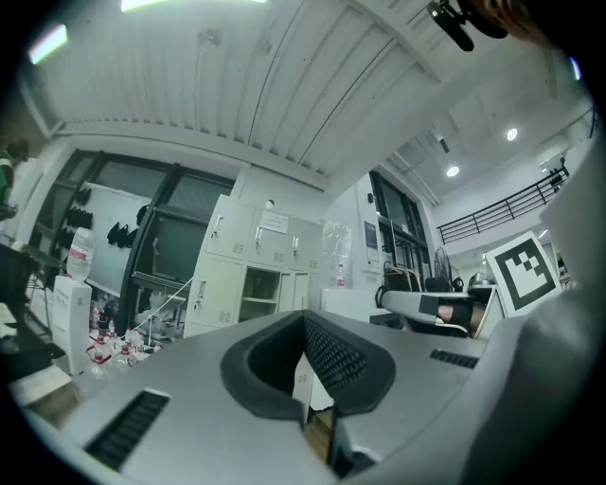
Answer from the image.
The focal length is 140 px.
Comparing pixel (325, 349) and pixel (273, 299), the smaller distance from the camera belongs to pixel (325, 349).
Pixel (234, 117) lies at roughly 1.31 metres from the camera.
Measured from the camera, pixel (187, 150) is 1.39 metres away.
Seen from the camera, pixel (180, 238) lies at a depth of 1.44 metres.
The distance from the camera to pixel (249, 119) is 1.36 metres.
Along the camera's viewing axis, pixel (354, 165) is 1.68 metres out.
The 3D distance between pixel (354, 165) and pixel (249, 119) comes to 1.43 metres.
